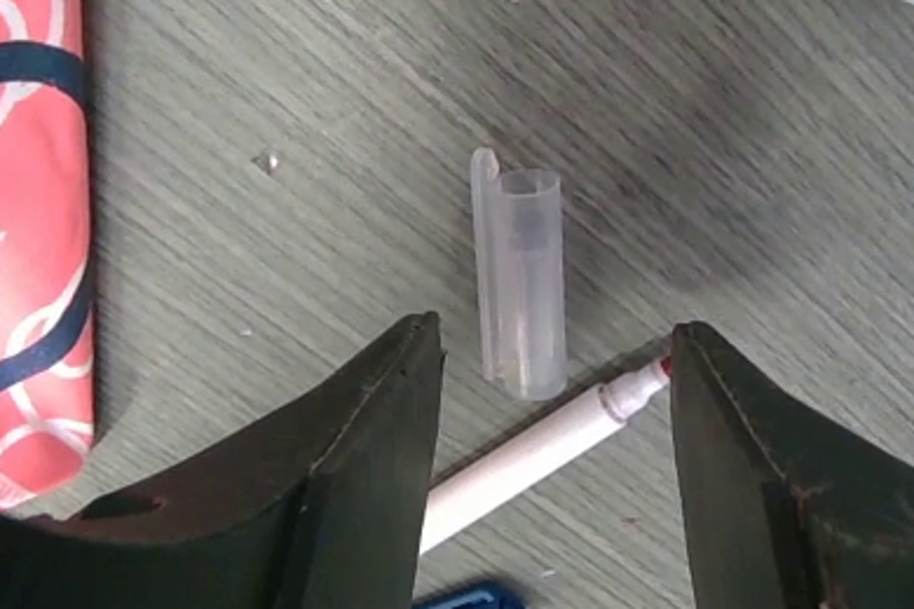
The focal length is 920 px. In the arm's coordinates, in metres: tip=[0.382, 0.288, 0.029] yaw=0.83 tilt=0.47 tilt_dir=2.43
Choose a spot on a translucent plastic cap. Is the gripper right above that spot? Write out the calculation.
Translucent plastic cap: at (519, 202)
Where the gripper would land: (555, 298)
Error right in the image ≈ -0.006 m
Error up in the image ≈ 0.017 m
Image right, in the arm's axes = (cos(yaw), sin(yaw)) = (cos(0.83), sin(0.83)) = (0.675, 0.738)
Image up, in the arm's axes = (-sin(yaw), cos(yaw)) = (-0.738, 0.675)
Move = error right · image right + error up · image up = -0.006 · (0.675, 0.738) + 0.017 · (-0.738, 0.675) = (-0.017, 0.007) m
New position = tip + move = (0.382, 0.288) + (-0.017, 0.007) = (0.365, 0.295) m
Length of the move = √((-0.017)² + 0.007²) = 0.018 m
Lined up (within 0.02 m)? 0.018 < 0.02, so yes
